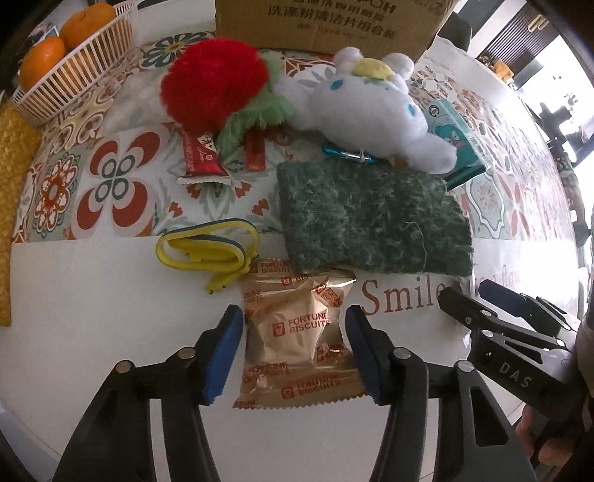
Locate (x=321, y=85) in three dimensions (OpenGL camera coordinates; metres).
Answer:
(0.018, 0.113, -0.123)

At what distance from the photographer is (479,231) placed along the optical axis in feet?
0.58

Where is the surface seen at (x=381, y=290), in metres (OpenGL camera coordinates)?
(0.061, -0.027, -0.149)

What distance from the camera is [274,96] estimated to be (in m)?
0.13

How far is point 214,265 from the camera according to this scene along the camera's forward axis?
118mm

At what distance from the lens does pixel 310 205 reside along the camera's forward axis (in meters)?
0.12

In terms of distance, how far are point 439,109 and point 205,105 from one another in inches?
6.92

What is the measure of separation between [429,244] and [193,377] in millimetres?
138

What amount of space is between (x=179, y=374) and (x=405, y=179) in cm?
16.2

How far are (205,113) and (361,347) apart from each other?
6.06 inches

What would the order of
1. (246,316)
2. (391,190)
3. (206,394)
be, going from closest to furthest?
1. (206,394)
2. (246,316)
3. (391,190)

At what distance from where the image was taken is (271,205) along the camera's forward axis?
148mm

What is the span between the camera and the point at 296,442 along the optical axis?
122 millimetres

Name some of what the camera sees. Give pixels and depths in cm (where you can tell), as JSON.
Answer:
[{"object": "white plush bunny", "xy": [372, 107], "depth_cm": 11.1}, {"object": "green fuzzy cloth", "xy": [372, 218], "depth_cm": 13.1}, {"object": "yellow strap", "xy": [208, 253], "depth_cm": 11.9}, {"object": "yellow mat", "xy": [15, 186]}, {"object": "cardboard box", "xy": [327, 22]}, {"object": "gold biscuit packet", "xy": [293, 334], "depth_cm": 9.6}]

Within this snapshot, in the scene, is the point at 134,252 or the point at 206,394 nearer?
the point at 206,394

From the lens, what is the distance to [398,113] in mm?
109

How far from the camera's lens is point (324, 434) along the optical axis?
125 millimetres
